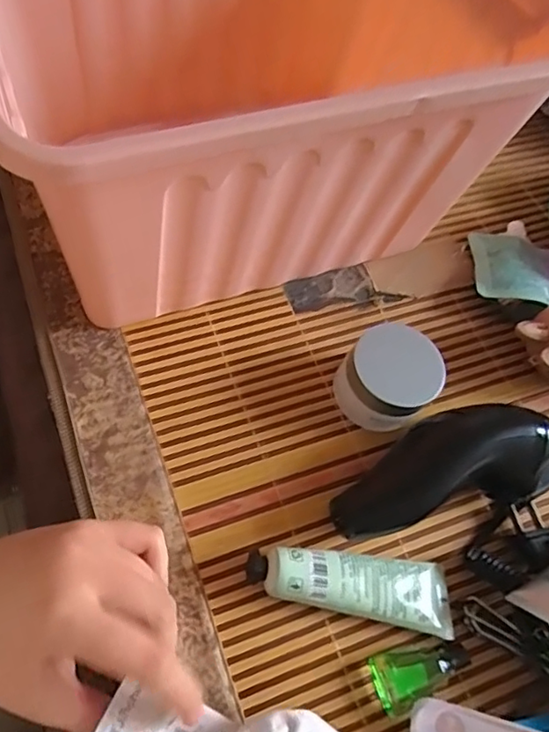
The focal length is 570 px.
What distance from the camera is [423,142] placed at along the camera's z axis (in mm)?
297

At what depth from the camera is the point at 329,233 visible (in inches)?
14.04

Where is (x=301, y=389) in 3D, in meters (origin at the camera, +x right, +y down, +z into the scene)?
(0.016, 0.014, 0.369)

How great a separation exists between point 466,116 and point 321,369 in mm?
168

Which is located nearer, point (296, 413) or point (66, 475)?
point (66, 475)

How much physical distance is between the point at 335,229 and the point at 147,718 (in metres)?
0.277

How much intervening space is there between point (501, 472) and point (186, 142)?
0.796 ft

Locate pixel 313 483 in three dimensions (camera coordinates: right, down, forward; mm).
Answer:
(22, 68, 342)

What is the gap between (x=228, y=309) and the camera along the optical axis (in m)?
0.379

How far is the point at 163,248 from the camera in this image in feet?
0.964

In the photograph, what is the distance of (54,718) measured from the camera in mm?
255

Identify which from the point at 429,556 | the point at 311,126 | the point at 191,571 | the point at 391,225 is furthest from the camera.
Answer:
the point at 391,225

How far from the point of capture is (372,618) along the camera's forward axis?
1.039 ft

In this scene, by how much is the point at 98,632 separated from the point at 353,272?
11.02 inches

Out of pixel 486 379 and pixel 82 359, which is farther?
pixel 486 379

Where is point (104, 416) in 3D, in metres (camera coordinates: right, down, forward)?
(-0.101, 0.030, 0.330)

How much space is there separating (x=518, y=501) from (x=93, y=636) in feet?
0.816

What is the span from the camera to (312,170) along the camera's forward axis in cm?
28.0

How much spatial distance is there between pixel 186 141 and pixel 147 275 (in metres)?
0.118

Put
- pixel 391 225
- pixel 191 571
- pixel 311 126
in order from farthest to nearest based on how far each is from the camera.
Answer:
pixel 391 225, pixel 191 571, pixel 311 126

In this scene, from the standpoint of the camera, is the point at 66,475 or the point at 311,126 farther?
the point at 66,475

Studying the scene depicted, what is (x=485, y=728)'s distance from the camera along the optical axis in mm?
299

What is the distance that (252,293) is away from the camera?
1.267 ft
